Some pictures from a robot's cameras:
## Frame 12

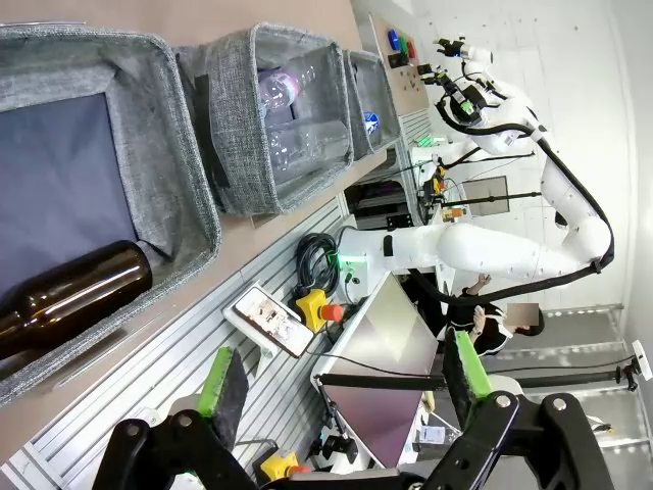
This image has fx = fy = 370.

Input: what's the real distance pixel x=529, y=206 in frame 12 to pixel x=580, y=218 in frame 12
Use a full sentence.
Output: Taking depth into account, pixel x=529, y=206 in frame 12 and pixel x=580, y=218 in frame 12 are 9 feet apart.
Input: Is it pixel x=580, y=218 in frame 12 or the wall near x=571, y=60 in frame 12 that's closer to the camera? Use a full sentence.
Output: Looking at pixel x=580, y=218 in frame 12 and the wall near x=571, y=60 in frame 12, what sits nearer the lens is pixel x=580, y=218 in frame 12.
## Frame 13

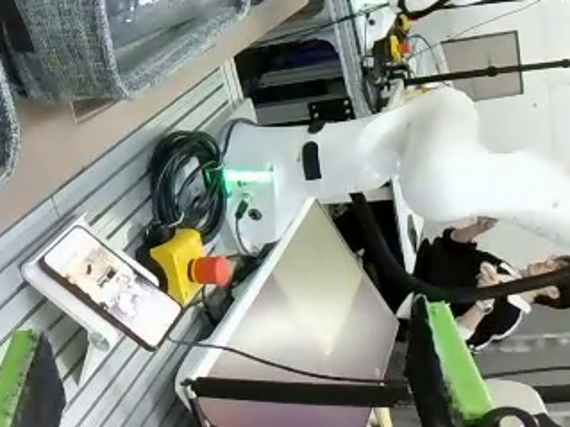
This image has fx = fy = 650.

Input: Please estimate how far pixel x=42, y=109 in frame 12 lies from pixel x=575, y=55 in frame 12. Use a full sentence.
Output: The actual distance between pixel x=42, y=109 in frame 12 and pixel x=575, y=55 in frame 12 is close to 12 feet.
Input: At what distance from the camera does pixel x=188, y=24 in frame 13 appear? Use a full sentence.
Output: The range from the camera to pixel x=188, y=24 in frame 13 is 2 feet.
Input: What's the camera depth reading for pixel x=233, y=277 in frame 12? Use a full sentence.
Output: Pixel x=233, y=277 in frame 12 lies at roughly 2 feet from the camera.
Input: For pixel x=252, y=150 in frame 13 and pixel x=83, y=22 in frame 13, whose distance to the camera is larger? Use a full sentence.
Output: In terms of distance to the camera, between pixel x=252, y=150 in frame 13 and pixel x=83, y=22 in frame 13 the larger belongs to pixel x=252, y=150 in frame 13.
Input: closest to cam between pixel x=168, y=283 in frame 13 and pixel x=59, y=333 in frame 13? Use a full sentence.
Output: Of pixel x=168, y=283 in frame 13 and pixel x=59, y=333 in frame 13, nearest the camera position is pixel x=59, y=333 in frame 13.
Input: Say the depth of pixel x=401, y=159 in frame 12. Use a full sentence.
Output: In camera coordinates, pixel x=401, y=159 in frame 12 has a depth of 6 feet.
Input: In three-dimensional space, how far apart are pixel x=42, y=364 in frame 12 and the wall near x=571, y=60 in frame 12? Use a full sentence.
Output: The straight-line distance between pixel x=42, y=364 in frame 12 and the wall near x=571, y=60 in frame 12 is 12 feet.
